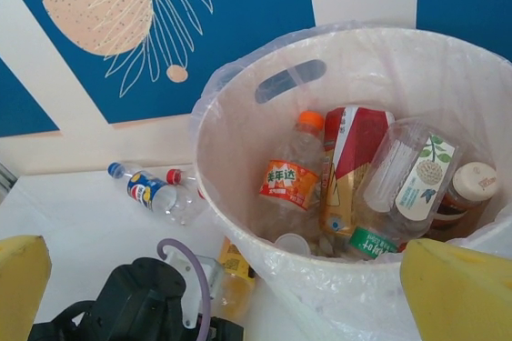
Operator: If the gripper and the cream cap near (466, 192) were listed in the camera's left-to-right order, would the cream cap near (466, 192) come first?
Robot: no
Operator: Suppose the lens faces south horizontally: is the green-labelled bottle near (416, 176) more to the east or west of the image centre?
Robot: west
Operator: If horizontal pixel positions are counted from the image's right edge, is the green-labelled bottle near (416, 176)'s value larger or smaller than the gripper's?
Robot: smaller
Operator: Would a gripper moving from the red-and-white bottle near (350, 149) to the cream cap near (466, 192) need to go leftward in the frame?
Robot: no
